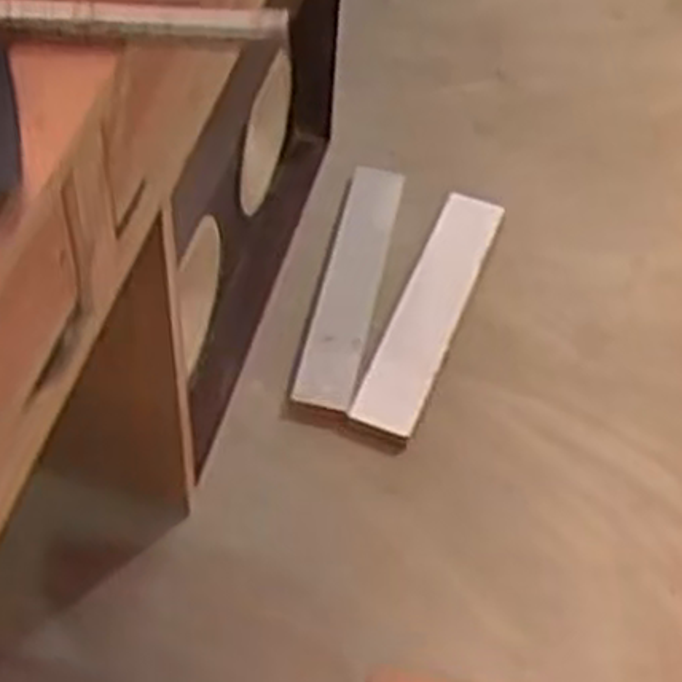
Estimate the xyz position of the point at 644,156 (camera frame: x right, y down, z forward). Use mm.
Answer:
(394, -240, 1557)

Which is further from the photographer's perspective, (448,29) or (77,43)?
(448,29)

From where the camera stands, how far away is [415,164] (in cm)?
149.4

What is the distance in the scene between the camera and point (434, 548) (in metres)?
1.200

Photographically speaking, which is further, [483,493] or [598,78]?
[598,78]

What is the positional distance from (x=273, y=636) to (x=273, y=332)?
336mm

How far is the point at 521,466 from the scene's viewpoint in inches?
49.81

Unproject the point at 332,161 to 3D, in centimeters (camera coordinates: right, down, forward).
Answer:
(-1.1, -22.5, 147.4)

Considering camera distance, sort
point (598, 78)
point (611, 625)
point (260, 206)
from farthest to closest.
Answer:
point (598, 78) > point (260, 206) > point (611, 625)

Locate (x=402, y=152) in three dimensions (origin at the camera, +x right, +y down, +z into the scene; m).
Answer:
(0.078, -0.241, 1.499)

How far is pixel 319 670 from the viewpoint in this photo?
1118 millimetres

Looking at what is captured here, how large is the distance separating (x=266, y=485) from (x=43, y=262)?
2.079 ft

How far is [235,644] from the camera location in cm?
113.0

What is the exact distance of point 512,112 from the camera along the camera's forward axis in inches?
61.82

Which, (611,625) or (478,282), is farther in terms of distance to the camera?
(478,282)

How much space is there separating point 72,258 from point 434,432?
0.674 meters

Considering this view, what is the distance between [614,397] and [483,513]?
21.9 centimetres

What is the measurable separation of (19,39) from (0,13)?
17 mm

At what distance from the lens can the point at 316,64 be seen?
1400 mm

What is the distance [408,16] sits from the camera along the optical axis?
1652mm

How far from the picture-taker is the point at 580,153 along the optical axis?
1.541 m

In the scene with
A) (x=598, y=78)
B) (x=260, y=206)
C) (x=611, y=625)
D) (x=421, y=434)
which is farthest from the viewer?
(x=598, y=78)

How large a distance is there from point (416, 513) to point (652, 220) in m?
0.519
